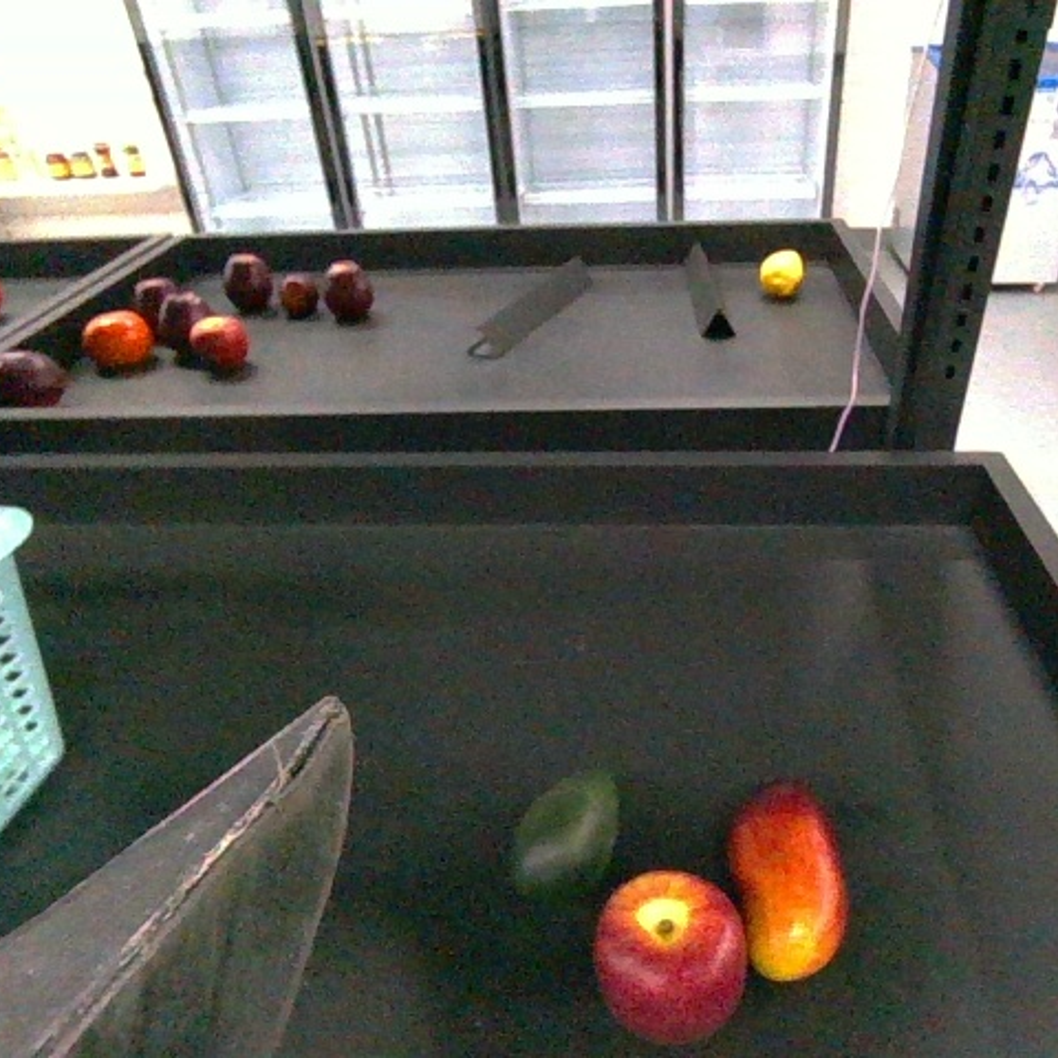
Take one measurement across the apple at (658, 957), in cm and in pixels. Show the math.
True size ≈ 7.8 cm
Edges: (594, 957), (746, 957)
Size in pixels = 746 - 594 = 152 px
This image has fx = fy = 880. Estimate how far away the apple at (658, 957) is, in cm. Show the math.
Distance from the camera = focal length * true size / size in pixels = 880 * 7.8 / 152 = 45.2 cm
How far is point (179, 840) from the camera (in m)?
0.07
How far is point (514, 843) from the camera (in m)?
0.52
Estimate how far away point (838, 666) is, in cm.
70.0
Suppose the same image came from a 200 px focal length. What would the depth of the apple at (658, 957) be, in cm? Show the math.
Distance from the camera = focal length * true size / size in pixels = 200 * 7.8 / 152 = 10.3 cm
